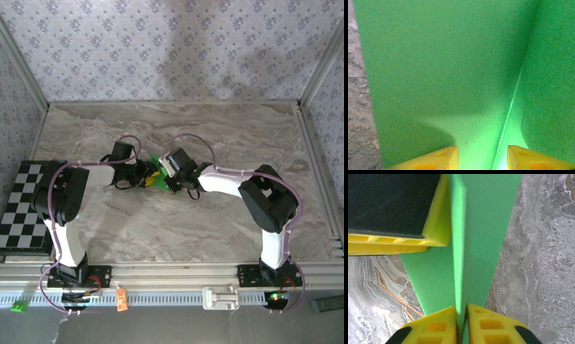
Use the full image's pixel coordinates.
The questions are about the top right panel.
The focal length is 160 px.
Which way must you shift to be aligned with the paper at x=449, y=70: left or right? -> I'm going with left.
